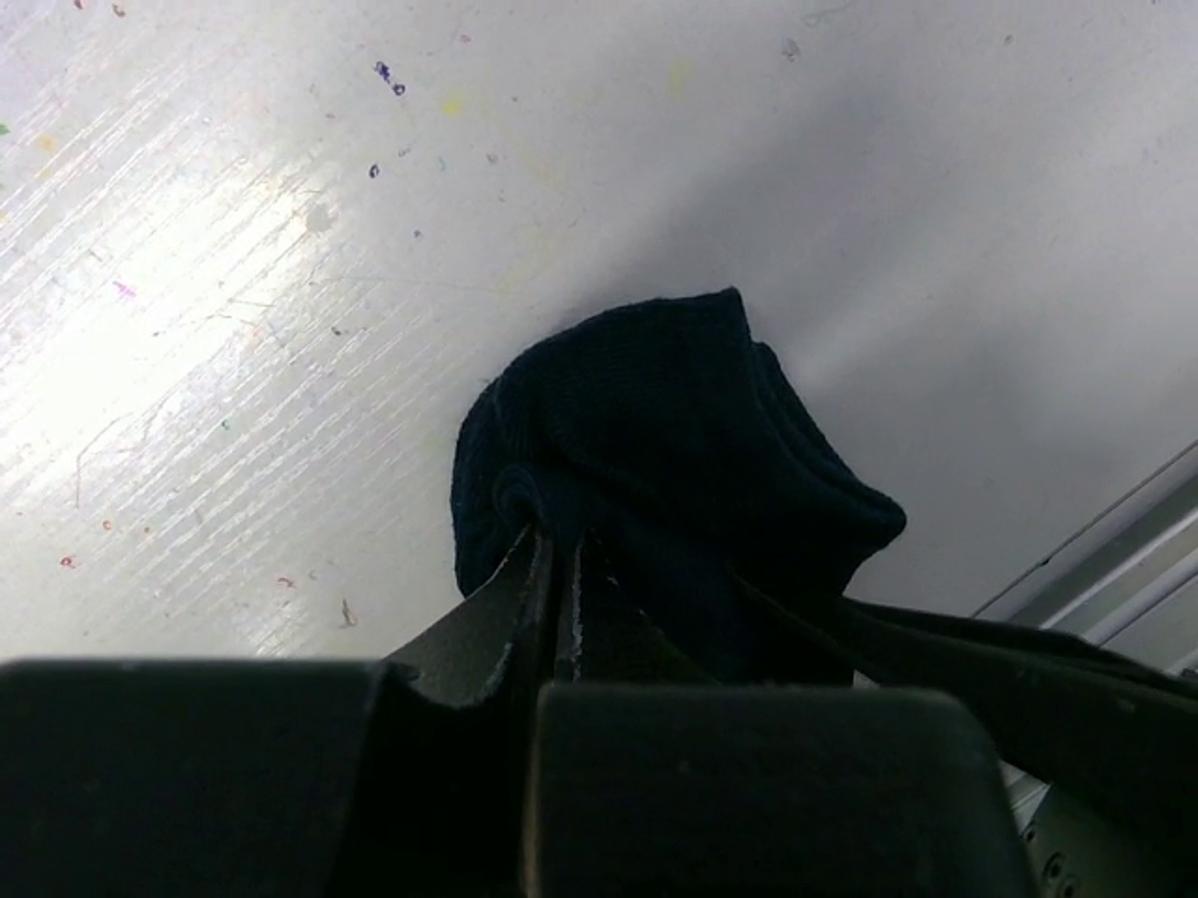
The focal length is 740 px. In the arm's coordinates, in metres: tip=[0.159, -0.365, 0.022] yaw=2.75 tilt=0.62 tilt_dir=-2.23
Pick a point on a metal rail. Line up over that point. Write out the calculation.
Metal rail: at (1105, 543)
Where the gripper would land: (558, 514)
Error right in the image ≈ 0.142 m
Error up in the image ≈ -0.016 m
Image right, in the arm's axes = (cos(yaw), sin(yaw)) = (cos(2.75), sin(2.75)) = (-0.924, 0.382)
Image up, in the arm's axes = (-sin(yaw), cos(yaw)) = (-0.382, -0.924)
Move = error right × image right + error up × image up = 0.142 × (-0.924, 0.382) + (-0.016) × (-0.382, -0.924) = (-0.125, 0.069) m
Goal = tip + move = (0.159, -0.365) + (-0.125, 0.069) = (0.034, -0.296) m
Length of the move = √((-0.125)² + 0.069²) = 0.143 m
Lined up before the move (within 0.02 m)? 0.143 ≥ 0.02, so no
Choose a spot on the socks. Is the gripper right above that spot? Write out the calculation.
Socks: at (674, 468)
Where the gripper would land: (558, 514)
Error right in the image ≈ 0.023 m
Error up in the image ≈ 0.013 m
Image right, in the arm's axes = (cos(yaw), sin(yaw)) = (cos(2.75), sin(2.75)) = (-0.924, 0.382)
Image up, in the arm's axes = (-sin(yaw), cos(yaw)) = (-0.382, -0.924)
Move = error right × image right + error up × image up = 0.023 × (-0.924, 0.382) + 0.013 × (-0.382, -0.924) = (-0.026, -0.003) m
Goal = tip + move = (0.159, -0.365) + (-0.026, -0.003) = (0.133, -0.368) m
Length of the move = √((-0.026)² + (-0.003)²) = 0.026 m
Lined up (within 0.02 m)? 0.026 ≥ 0.02, so no
